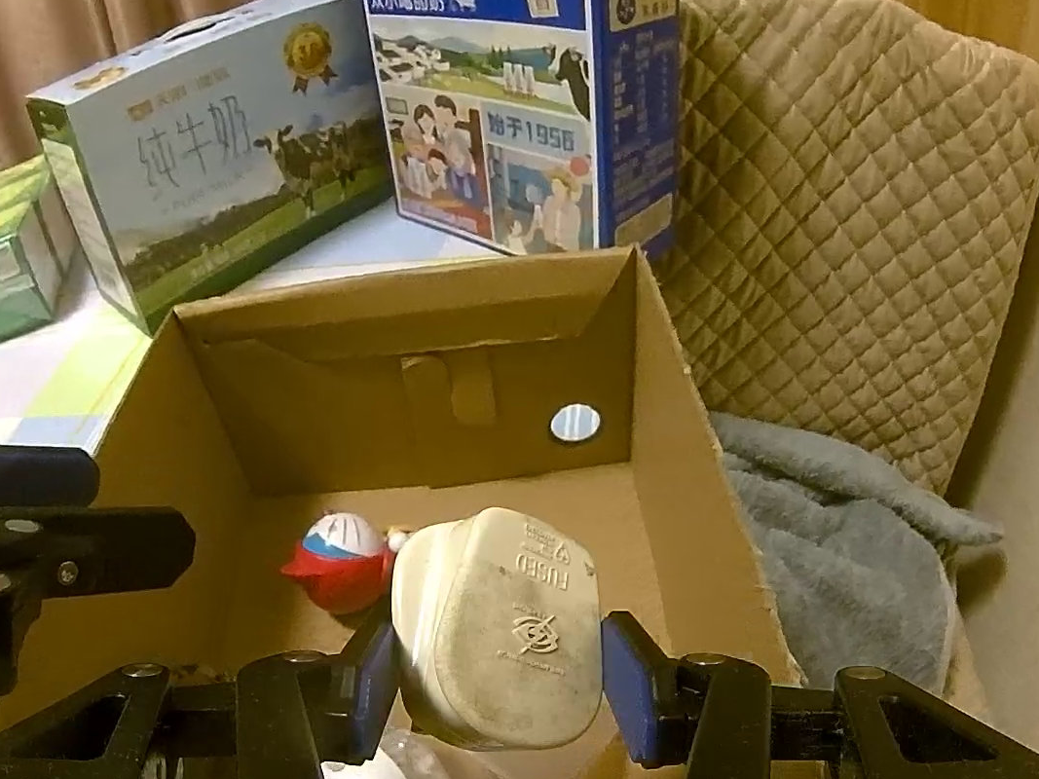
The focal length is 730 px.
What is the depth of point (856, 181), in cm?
52.6
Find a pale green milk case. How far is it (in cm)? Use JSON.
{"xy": [211, 147], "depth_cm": 48.2}
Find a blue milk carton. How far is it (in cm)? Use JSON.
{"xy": [514, 81], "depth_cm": 43.5}
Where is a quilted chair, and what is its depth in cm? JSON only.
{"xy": [854, 206], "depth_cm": 53.9}
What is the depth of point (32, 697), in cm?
17.9
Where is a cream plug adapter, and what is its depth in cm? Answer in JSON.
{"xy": [504, 636], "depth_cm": 12.7}
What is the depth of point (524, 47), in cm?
41.1
